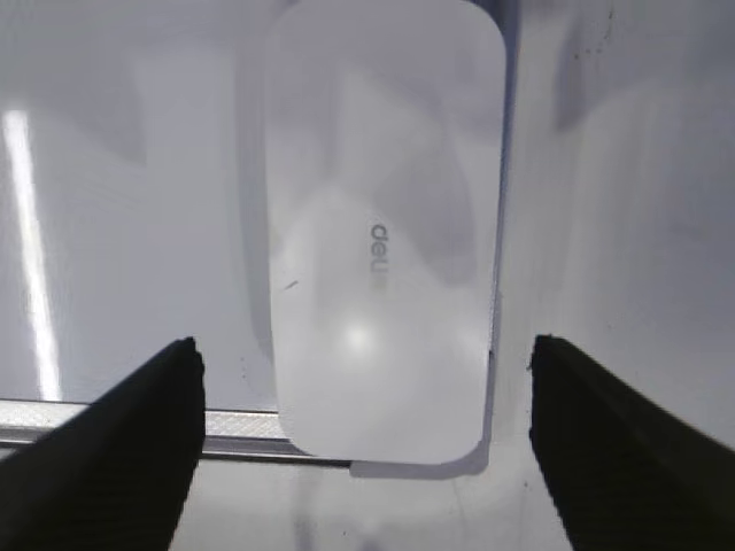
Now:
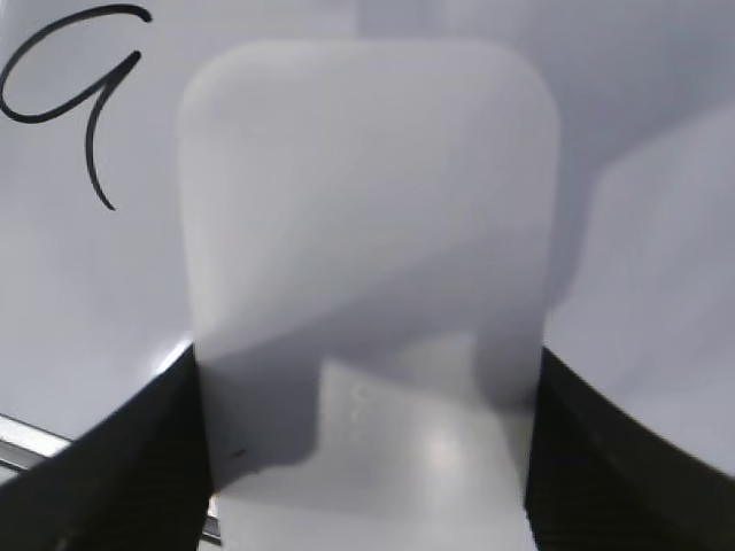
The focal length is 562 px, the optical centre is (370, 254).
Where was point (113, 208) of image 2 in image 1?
out of view
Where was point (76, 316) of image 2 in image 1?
out of view
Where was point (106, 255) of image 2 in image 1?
out of view
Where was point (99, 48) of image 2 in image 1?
out of view
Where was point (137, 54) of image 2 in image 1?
out of view
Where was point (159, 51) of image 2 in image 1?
out of view
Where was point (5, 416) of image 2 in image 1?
out of view
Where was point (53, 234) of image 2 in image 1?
out of view
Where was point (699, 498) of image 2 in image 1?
on the gripper
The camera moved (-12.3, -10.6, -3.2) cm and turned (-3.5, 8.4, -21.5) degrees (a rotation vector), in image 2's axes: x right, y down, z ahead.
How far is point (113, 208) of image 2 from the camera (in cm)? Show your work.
Match in image 1: out of view, so can't triangulate
Depth ≈ 18.1 cm
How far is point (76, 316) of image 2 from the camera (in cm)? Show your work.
Match in image 1: out of view, so can't triangulate
Depth ≈ 19.7 cm
